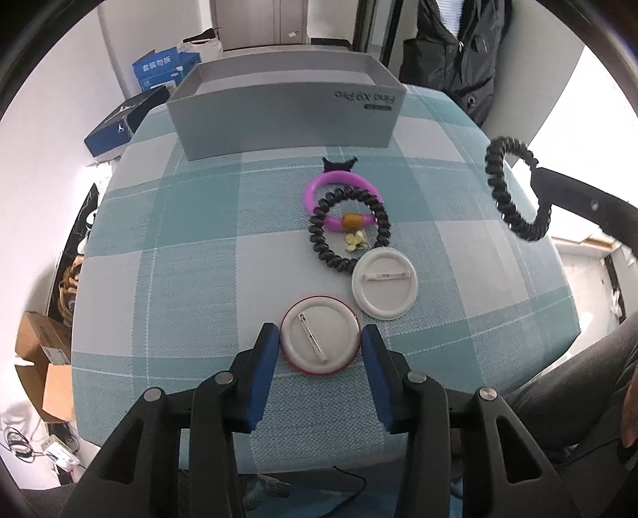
| depth of point x=303, y=197 | 16.8 centimetres. |
| sensor-to-point x=228, y=270 distance | 14.3 centimetres. |
| measured depth of point x=485, y=210 | 17.8 centimetres. |
| point x=372, y=273 depth | 13.8 centimetres. |
| shallower of point x=382, y=81 and point x=407, y=308 | Point x=407, y=308. |
| camera-to-point x=210, y=458 distance | 4.3 centimetres. |
